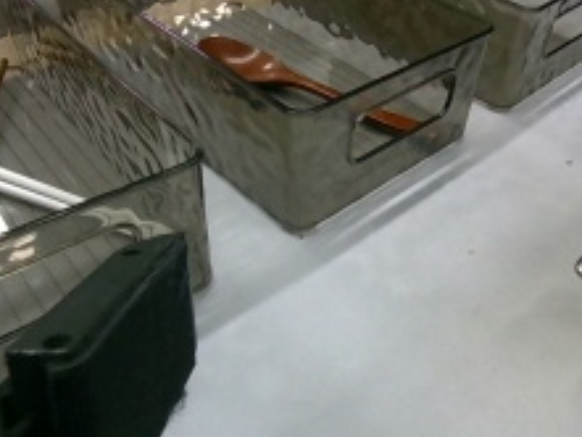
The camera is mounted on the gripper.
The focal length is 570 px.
Input: How far apart, point to point, are point (580, 422) and point (206, 414)? Use centimetres.
Output: 15.4 centimetres
Input: Given 70 centimetres, is point (291, 98) nearer the camera than that? True or false?
Output: True
Input: For point (398, 80) and point (267, 406), how much farther from the camera is the first? Use centimetres.
Output: 4.6 centimetres
Input: At what distance from the camera does point (580, 422) appear? Use centimetres.
Output: 22.4 centimetres
Input: Please determine whether point (309, 256) is closer to the camera than point (206, 414). True or false?
Output: False
Input: Between point (291, 98) and point (398, 80), how far is it? Use centimetres.
Output: 12.5 centimetres
Input: Next, the distance between point (309, 256) and point (267, 406). Use centimetres.
Output: 8.4 centimetres
Input: Give me the depth of point (64, 75). Use centimetres.
Output: 34.1 centimetres
